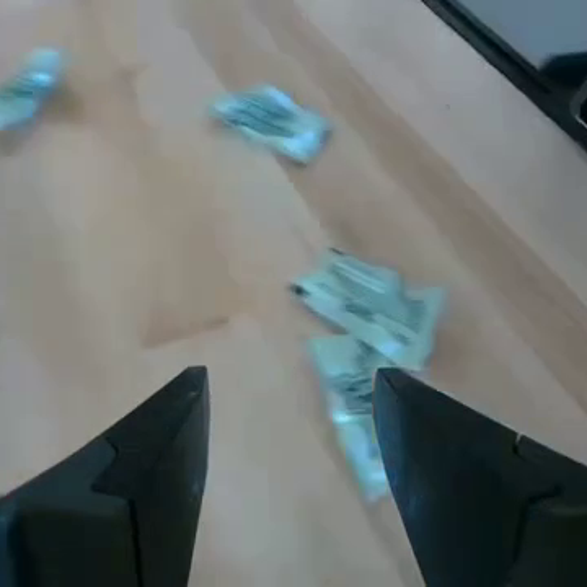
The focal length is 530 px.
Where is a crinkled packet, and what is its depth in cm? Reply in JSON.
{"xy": [261, 113], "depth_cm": 25.6}
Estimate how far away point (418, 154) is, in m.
0.253
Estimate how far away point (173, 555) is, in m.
0.076
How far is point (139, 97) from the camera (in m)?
0.269
